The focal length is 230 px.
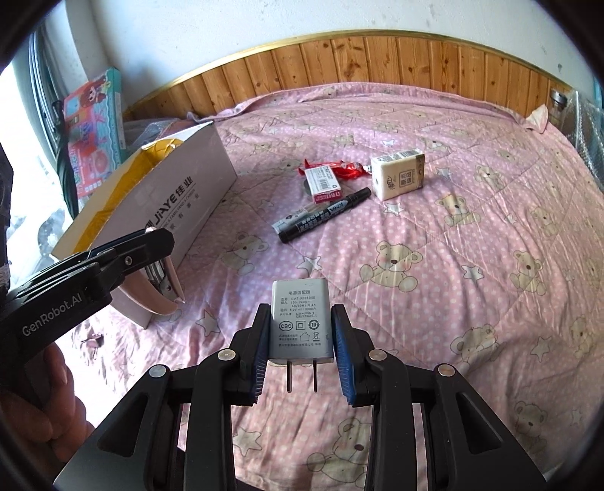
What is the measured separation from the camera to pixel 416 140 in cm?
36.4

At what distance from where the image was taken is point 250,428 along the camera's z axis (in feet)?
0.49

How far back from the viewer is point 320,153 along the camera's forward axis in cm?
39.8

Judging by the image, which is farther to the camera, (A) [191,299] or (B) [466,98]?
(B) [466,98]

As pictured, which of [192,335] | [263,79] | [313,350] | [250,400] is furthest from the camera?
[263,79]

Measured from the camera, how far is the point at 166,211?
26.5 centimetres

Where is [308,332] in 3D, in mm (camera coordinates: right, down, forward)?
(4, 37, 101)

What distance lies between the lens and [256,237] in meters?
0.29

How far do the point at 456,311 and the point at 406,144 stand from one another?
318mm

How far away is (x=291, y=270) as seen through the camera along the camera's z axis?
0.25 meters

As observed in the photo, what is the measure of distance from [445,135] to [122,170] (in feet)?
2.21

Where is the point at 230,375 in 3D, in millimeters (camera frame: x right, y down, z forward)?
(-23, 43, 69)

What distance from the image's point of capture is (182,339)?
8.61 inches

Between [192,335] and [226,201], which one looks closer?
[192,335]

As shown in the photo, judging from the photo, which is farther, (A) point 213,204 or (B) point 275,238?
(A) point 213,204

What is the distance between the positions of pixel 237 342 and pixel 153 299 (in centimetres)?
8.7

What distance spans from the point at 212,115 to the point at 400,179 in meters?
0.72

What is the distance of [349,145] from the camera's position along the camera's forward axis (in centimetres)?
39.0

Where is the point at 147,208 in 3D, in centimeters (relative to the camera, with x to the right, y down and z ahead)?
(-18.3, -5.1, 23.4)

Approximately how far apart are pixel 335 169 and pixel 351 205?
0.08m

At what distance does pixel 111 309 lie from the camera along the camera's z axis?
27.0cm

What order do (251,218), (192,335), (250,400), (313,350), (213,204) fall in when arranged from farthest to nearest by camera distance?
(213,204) → (251,218) → (192,335) → (313,350) → (250,400)

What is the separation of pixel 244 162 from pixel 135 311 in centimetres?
34.6
